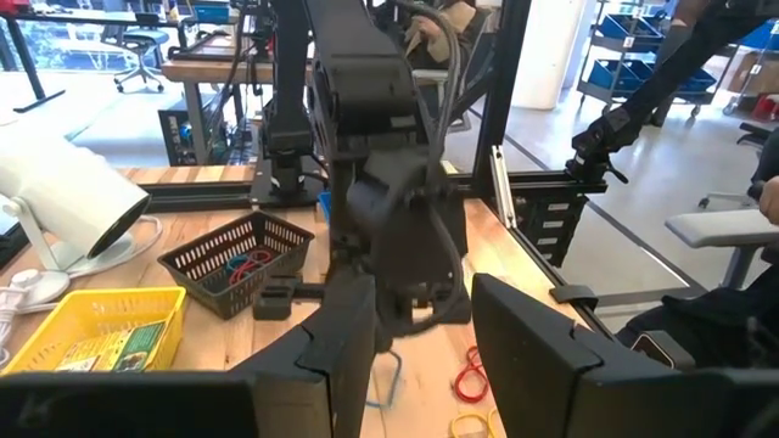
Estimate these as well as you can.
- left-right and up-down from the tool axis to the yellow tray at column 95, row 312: 31.9 cm left; 17.0 cm down
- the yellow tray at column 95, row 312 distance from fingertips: 44.1 cm
